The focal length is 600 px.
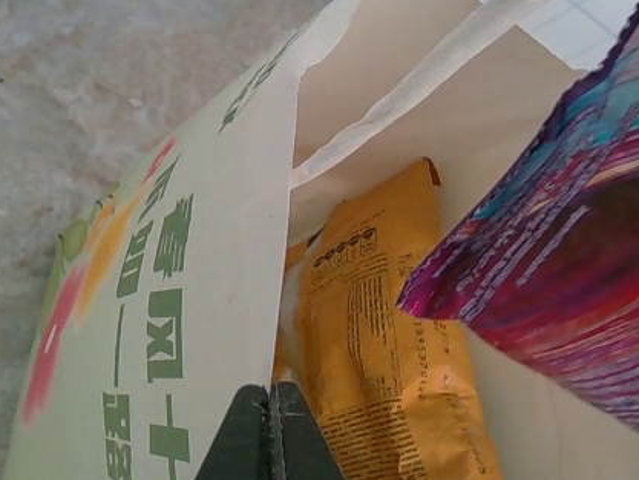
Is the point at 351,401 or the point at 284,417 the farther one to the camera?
the point at 351,401

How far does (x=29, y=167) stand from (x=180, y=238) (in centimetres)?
24.8

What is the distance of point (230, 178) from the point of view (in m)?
0.128

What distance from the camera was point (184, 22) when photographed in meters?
0.449

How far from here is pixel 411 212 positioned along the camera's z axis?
0.242 meters

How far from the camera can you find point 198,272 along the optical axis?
125 mm

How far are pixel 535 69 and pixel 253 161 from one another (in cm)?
11.9

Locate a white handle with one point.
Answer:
(480, 26)

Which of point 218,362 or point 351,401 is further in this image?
point 351,401

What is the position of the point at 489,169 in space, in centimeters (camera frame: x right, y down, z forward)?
(6.4, -2.7, 23.3)

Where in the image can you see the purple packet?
(630, 253)

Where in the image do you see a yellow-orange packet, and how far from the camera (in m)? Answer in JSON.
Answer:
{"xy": [385, 374], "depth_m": 0.222}

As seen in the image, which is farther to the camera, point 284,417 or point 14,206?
point 14,206

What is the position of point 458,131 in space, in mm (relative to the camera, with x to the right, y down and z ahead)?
(52, -41, 232)

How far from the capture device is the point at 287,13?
1.736 feet

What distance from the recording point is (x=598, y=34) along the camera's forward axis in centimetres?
69.2

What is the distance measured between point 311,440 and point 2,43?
1.208 feet

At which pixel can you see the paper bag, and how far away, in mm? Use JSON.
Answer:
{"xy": [157, 345], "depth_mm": 133}

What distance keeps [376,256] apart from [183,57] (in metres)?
0.272

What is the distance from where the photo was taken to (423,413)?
211 mm

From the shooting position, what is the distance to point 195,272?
0.414 ft
